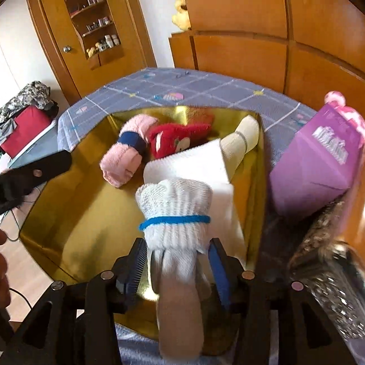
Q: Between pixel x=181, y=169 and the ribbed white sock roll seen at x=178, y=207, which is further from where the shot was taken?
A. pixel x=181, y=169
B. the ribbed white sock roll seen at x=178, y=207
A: A
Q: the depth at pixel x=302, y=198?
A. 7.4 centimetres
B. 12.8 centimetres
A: B
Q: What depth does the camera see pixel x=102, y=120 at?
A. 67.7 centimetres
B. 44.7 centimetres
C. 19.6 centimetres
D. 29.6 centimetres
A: D
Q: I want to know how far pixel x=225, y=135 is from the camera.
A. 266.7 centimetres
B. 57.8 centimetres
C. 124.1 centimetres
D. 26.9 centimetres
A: D
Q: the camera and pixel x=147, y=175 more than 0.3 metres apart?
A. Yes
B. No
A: B
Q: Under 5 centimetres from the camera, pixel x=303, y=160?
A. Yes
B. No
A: B
